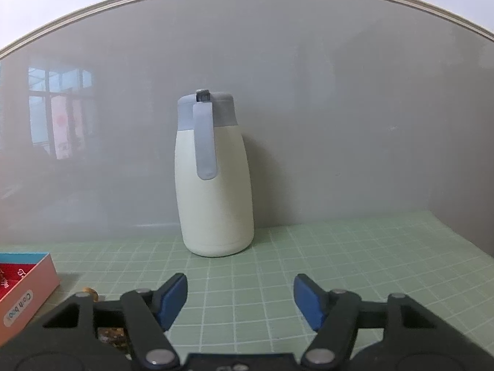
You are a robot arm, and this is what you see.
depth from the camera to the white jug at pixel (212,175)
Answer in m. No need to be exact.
Approximately 0.37 m

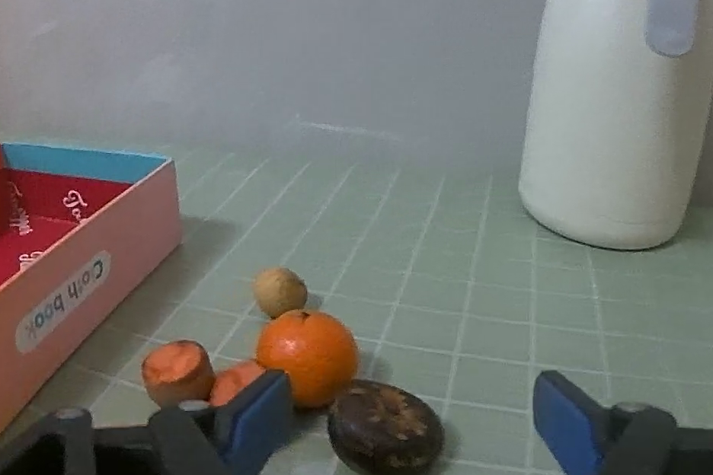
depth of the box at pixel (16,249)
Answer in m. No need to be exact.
Approximately 0.32 m

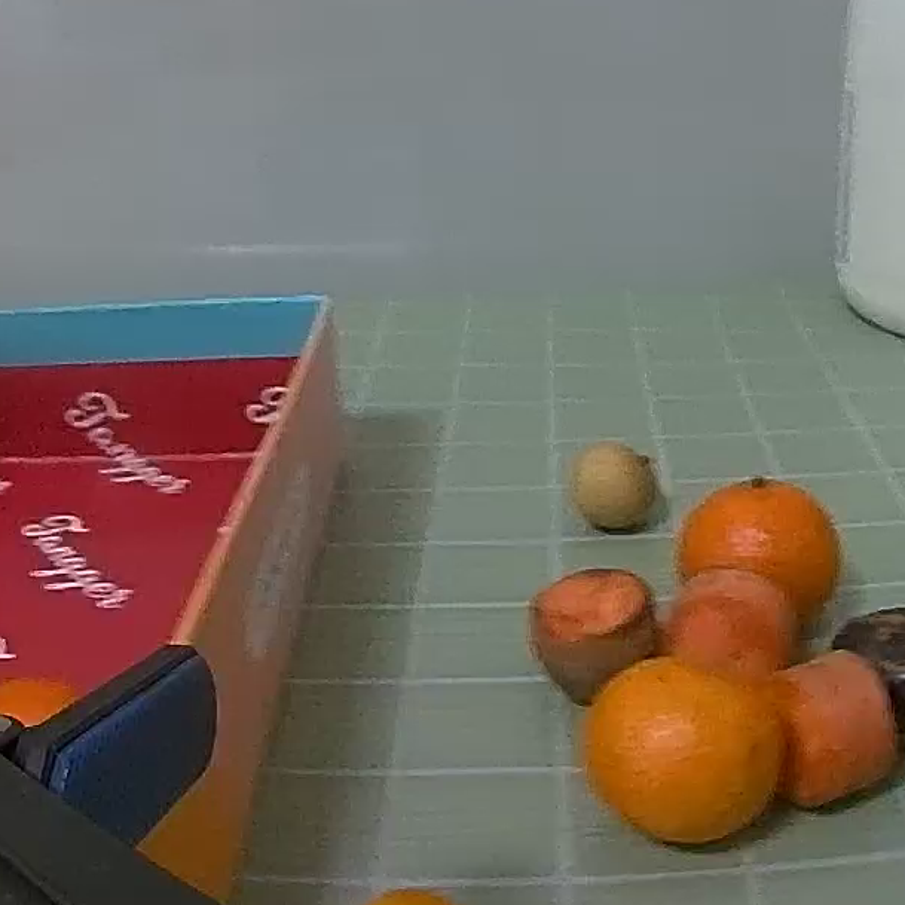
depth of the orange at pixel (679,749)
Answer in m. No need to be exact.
Approximately 0.21 m

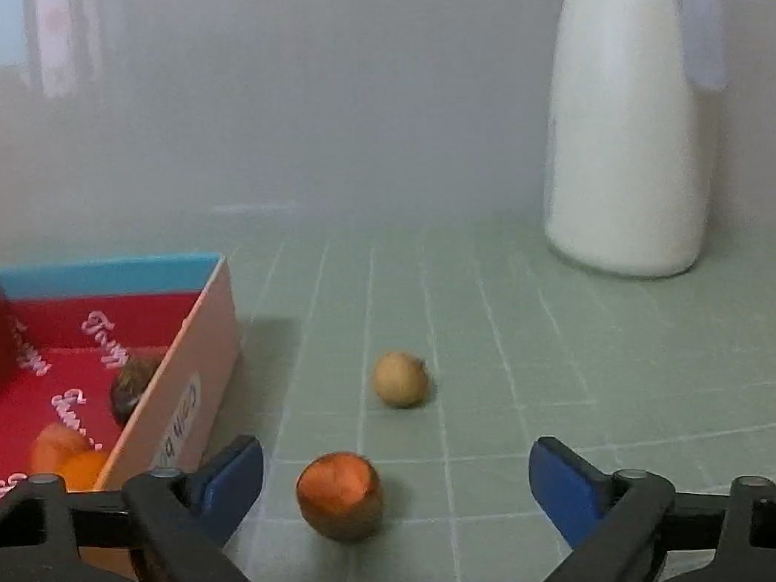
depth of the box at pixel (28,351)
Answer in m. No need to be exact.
Approximately 0.31 m

